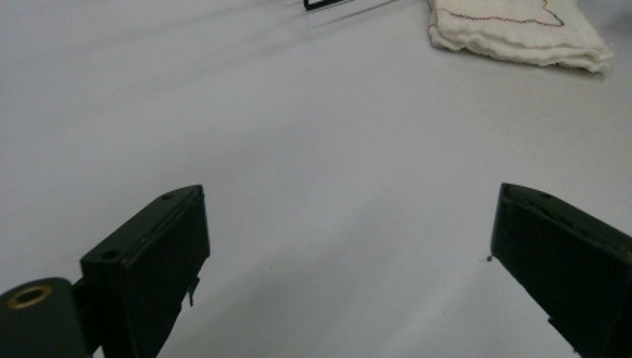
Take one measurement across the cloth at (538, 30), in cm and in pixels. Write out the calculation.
True size ≈ 13.7 cm
Endpoints: (429, 17), (602, 39)
Size in pixels = √((602 - 429)² + (39 - 17)²) = 174 px
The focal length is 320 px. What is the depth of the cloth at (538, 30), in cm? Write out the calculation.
Distance from the camera = focal length × true size / size in pixels = 320 × 13.7 / 174 = 25.2 cm
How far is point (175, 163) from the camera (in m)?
0.16
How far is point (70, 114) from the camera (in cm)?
17.3
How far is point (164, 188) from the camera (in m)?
0.15
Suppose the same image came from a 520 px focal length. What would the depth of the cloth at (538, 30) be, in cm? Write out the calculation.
Distance from the camera = focal length × true size / size in pixels = 520 × 13.7 / 174 = 40.9 cm
